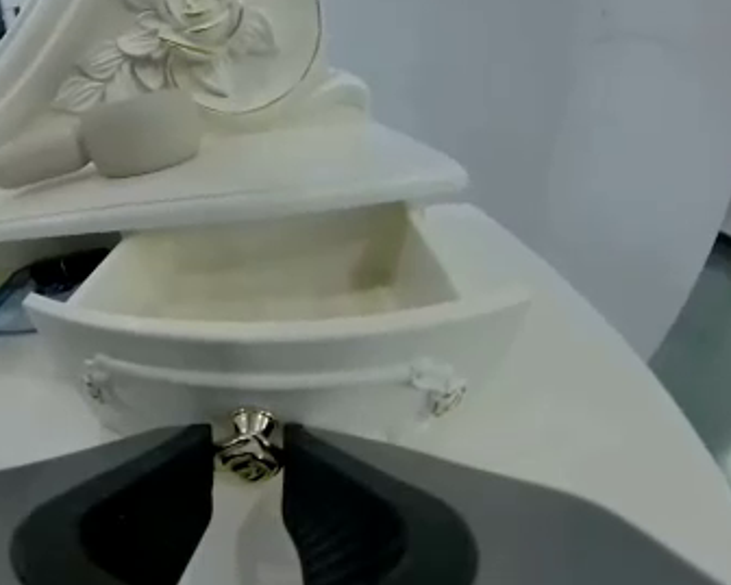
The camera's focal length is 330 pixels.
Q1. Would you say the raised shelf located at column 262, row 183 sits under 200 millimetres away from the camera?
A1. Yes.

Q2. What's the straight distance from the small shiny knob located at column 244, row 449 over to the raised shelf located at column 262, row 183? [millimetres] Digits only.
A2. 106

Q3. How far are point column 231, row 40 and point column 157, row 335 from each other? [millimetres] Digits only.
A3. 201

